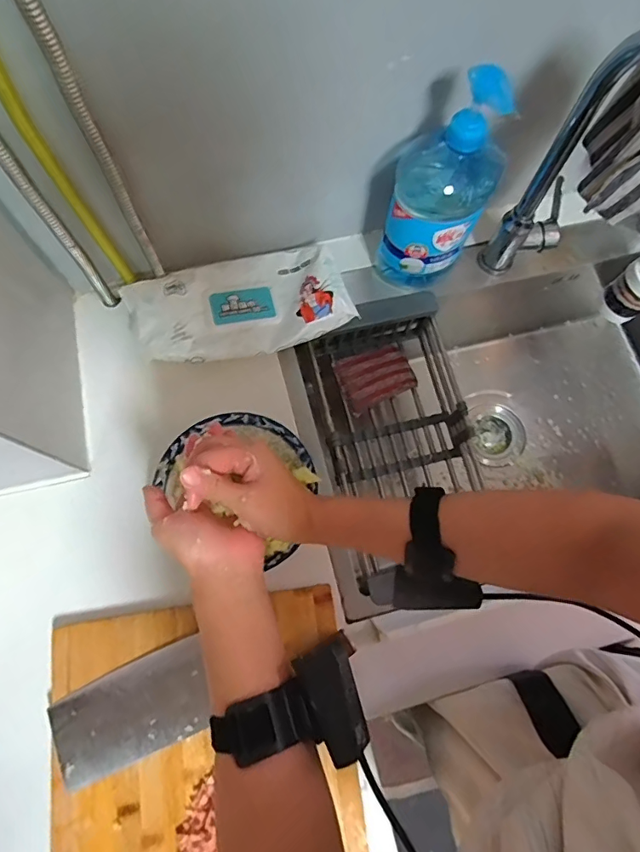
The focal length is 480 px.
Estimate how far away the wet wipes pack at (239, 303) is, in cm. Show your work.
Edges: (133, 329), (345, 286)
Real size ≈ 27.9 cm
Size in the image = √((345 − 133)² + (329 − 286)²) = 216 px
Distance = focal length × real size / size in the image = 480 × 27.9 / 216 = 62.0 cm
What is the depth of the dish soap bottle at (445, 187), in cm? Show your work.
Edges: (504, 70), (391, 280)
Real size ≈ 28.1 cm
Size in the image = √((504 − 391)² + (280 − 70)²) = 238 px
Distance = focal length × real size / size in the image = 480 × 28.1 / 238 = 56.7 cm
